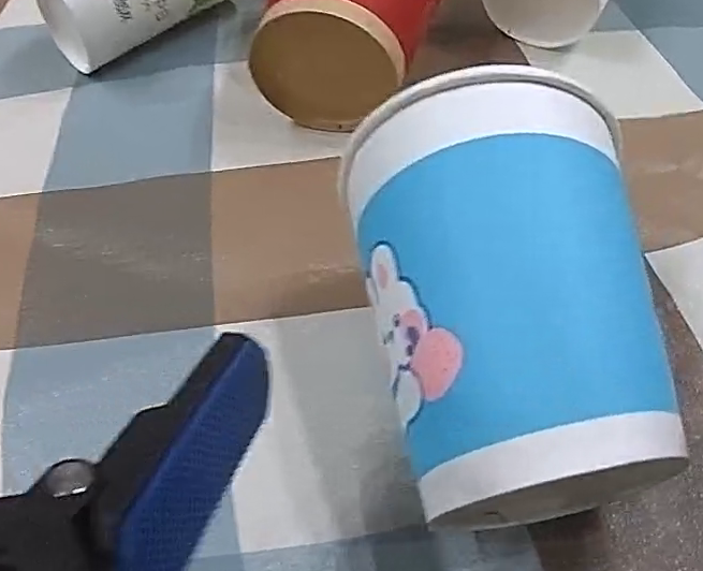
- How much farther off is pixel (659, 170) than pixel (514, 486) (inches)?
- 4.3 inches.
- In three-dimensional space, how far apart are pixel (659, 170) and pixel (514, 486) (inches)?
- 6.2 inches.
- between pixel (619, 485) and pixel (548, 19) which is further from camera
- Pixel (548, 19).
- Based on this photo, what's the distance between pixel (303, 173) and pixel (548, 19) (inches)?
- 5.0 inches.
